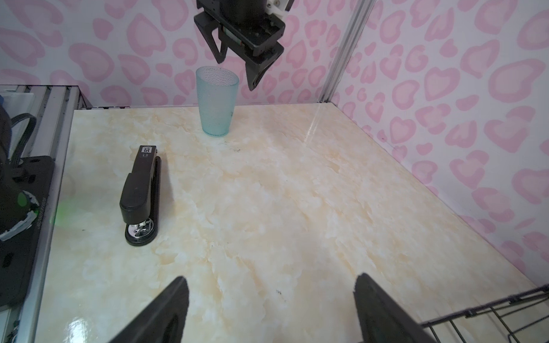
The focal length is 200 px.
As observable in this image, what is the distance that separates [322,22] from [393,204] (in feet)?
1.689

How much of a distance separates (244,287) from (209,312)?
0.046 metres

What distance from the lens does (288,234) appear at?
1.052 ft

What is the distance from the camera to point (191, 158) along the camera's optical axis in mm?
374

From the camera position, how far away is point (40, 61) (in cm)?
37.6

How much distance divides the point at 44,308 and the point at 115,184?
0.153 meters

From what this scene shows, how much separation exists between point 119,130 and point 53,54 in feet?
0.635

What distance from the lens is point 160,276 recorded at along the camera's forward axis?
0.772ft

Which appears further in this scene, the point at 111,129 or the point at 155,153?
the point at 111,129

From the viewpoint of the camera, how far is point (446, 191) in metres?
0.513

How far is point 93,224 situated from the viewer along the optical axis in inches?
10.00

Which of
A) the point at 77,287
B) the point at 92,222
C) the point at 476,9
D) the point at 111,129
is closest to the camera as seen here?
the point at 77,287

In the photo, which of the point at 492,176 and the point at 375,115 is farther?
the point at 375,115

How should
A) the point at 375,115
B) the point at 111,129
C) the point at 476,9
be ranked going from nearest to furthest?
1. the point at 111,129
2. the point at 476,9
3. the point at 375,115

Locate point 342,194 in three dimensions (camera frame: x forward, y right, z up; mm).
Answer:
(418, 142, -44)

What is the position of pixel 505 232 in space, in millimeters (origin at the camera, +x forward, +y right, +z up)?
(438, 495, -122)

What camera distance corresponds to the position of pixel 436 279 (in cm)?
33.8

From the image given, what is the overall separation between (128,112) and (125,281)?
330 mm

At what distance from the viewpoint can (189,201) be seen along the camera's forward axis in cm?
31.4

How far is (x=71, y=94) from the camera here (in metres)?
0.404

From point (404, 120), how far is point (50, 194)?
756 millimetres

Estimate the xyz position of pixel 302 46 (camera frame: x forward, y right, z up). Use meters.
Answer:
(0.616, 0.085, 0.357)
